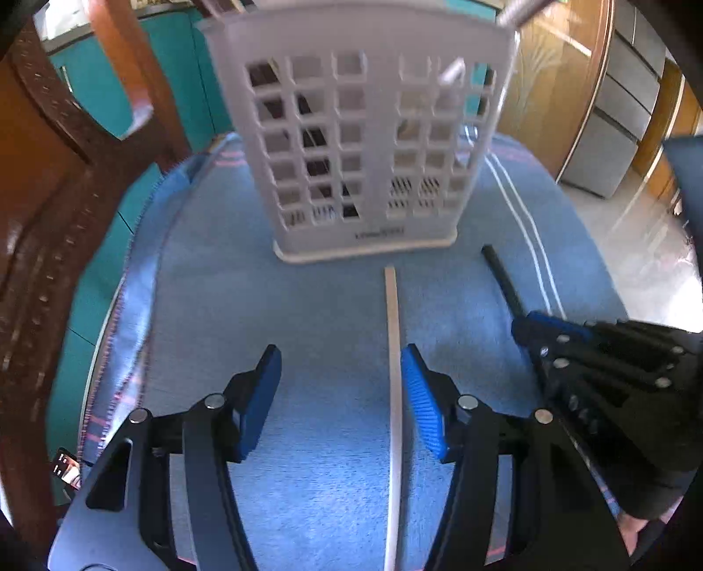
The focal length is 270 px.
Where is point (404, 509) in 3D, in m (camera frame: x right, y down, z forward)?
(0.033, 0.117, 0.100)

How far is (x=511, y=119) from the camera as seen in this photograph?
73.6 cm

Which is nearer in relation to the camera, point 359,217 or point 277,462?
point 277,462

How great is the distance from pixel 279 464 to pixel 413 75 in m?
0.191

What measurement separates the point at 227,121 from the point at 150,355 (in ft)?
4.225

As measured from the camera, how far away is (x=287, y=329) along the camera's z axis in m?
0.156

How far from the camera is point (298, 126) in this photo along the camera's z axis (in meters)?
0.102

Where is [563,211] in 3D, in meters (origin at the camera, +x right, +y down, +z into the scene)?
(0.233, -0.074, 0.204)

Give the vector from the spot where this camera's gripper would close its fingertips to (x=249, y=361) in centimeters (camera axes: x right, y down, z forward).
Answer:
(-5.2, 1.1, 1.4)

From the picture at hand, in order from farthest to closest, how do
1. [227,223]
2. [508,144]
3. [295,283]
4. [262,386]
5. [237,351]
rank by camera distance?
[508,144]
[227,223]
[295,283]
[237,351]
[262,386]

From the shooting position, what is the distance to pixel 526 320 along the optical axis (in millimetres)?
132

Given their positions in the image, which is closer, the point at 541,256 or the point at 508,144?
the point at 541,256

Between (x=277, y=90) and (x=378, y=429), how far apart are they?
0.165 meters

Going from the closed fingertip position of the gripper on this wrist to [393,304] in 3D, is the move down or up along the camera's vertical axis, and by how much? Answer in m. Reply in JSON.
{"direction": "up", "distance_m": 0.022}

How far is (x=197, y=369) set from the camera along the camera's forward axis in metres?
0.139

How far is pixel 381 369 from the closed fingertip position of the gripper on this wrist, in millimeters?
29

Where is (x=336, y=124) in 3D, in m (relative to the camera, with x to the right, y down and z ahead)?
(-0.002, -0.069, 0.103)

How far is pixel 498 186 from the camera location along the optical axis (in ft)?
0.724

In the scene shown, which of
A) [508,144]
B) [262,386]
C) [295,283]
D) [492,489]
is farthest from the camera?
[508,144]

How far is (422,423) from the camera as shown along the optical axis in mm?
85

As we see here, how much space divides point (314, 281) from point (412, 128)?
0.109 meters

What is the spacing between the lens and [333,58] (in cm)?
7.6

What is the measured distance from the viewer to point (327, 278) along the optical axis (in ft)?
0.574

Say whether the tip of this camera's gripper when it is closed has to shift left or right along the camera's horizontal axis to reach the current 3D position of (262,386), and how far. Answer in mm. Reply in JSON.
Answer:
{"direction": "left", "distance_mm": 29}

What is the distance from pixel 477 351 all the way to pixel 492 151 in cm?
23.7

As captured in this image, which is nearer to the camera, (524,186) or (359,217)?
(359,217)

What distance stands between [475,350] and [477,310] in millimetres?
28
